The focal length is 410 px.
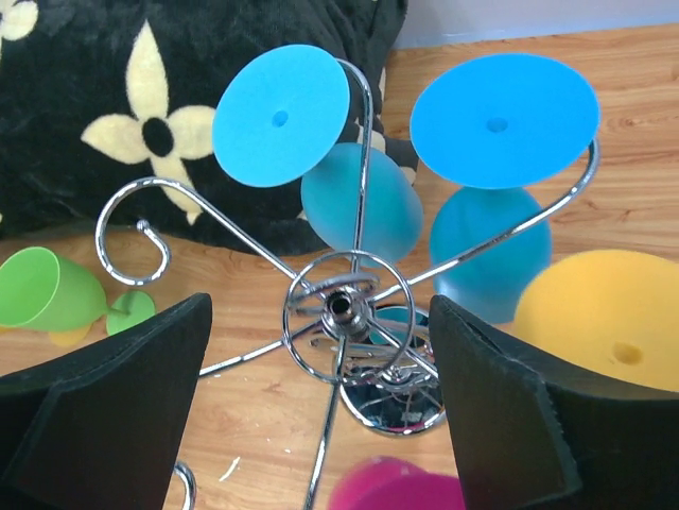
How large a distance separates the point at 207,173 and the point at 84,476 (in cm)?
34.6

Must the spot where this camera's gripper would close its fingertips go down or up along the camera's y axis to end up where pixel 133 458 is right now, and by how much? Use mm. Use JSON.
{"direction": "down", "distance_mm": 28}

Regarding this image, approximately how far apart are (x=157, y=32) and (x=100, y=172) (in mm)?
154

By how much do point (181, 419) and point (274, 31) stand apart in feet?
1.145

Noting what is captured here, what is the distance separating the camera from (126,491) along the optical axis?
93 millimetres

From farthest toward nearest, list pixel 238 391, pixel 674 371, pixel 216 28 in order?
pixel 238 391
pixel 216 28
pixel 674 371

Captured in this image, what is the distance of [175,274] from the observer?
57.3 cm

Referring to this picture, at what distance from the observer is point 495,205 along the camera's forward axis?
0.773 ft

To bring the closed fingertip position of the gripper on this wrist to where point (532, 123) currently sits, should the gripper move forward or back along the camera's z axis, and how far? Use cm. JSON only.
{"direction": "forward", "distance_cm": 1.9}

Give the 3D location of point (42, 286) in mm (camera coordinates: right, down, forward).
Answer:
(-334, 39, 465)

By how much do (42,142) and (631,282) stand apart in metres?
0.508

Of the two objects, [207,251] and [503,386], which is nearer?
[503,386]

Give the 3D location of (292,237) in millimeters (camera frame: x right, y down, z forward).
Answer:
(-42, -14, 398)

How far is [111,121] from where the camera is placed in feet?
1.277

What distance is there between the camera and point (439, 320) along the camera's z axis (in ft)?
0.453

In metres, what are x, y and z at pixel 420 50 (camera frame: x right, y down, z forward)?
(0.127, -0.305, 0.621)

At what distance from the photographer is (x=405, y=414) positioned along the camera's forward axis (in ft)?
1.448

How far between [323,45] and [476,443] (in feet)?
1.234

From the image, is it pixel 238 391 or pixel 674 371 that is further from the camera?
pixel 238 391

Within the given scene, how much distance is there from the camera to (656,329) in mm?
135

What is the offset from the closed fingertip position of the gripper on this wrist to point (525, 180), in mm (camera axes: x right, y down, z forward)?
(80, -47, 10)

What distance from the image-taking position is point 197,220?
0.430 m

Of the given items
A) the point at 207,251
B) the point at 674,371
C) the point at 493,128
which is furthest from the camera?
the point at 207,251

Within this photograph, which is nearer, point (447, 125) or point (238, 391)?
point (447, 125)

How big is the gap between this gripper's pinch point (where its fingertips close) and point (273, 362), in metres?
0.378

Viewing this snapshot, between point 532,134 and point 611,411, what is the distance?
139 millimetres

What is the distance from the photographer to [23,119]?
414mm
